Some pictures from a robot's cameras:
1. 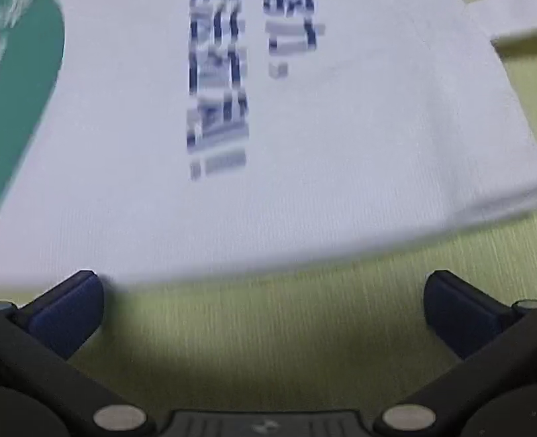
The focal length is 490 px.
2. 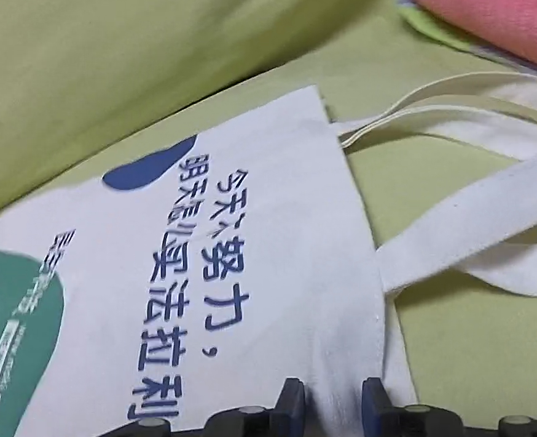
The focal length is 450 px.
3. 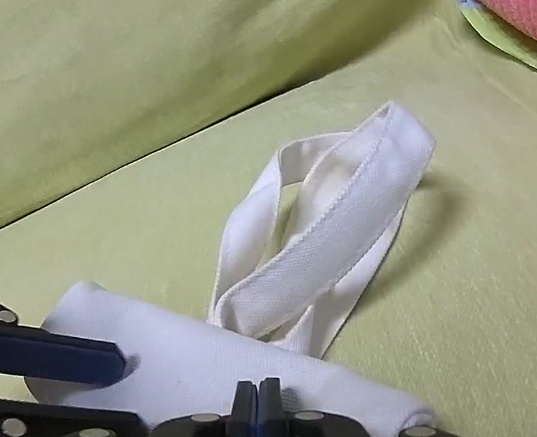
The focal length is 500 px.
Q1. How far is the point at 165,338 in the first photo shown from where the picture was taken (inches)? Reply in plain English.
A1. The z-distance from the camera to the point at 165,338 in the first photo shown is 6.0 inches.

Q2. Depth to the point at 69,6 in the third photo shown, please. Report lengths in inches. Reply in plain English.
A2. From the lens, the point at 69,6 in the third photo shown is about 18.9 inches away.

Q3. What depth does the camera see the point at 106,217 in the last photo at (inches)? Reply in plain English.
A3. The range from the camera to the point at 106,217 in the last photo is 18.4 inches.

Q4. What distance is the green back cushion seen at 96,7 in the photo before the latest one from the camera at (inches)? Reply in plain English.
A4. The green back cushion seen at 96,7 in the photo before the latest one lies at roughly 18.9 inches from the camera.

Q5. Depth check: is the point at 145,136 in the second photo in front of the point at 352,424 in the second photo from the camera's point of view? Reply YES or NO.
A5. NO

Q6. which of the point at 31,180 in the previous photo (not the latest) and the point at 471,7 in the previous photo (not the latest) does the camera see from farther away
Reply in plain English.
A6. Of the pair the point at 31,180 in the previous photo (not the latest) and the point at 471,7 in the previous photo (not the latest), the one farther out is the point at 31,180 in the previous photo (not the latest).

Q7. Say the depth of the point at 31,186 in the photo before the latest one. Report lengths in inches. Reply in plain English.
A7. The point at 31,186 in the photo before the latest one sits 22.0 inches from the camera.

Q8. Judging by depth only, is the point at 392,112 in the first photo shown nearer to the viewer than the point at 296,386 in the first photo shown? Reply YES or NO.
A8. NO

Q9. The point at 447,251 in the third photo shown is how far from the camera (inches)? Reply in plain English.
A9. Looking through the camera, the point at 447,251 in the third photo shown is about 10.1 inches away.

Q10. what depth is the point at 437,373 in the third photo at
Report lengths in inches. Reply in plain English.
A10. Looking through the camera, the point at 437,373 in the third photo is about 7.8 inches away.

